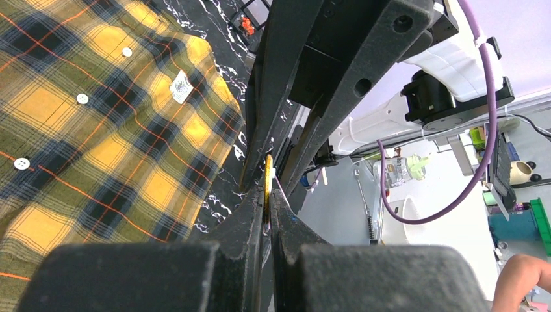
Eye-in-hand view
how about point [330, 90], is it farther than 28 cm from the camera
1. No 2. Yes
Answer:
1
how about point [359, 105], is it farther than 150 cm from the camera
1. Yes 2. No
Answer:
2
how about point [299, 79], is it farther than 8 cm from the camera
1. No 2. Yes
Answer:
2
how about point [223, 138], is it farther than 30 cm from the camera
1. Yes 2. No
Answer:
1
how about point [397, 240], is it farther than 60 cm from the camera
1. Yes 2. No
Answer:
1
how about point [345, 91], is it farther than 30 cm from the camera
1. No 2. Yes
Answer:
1
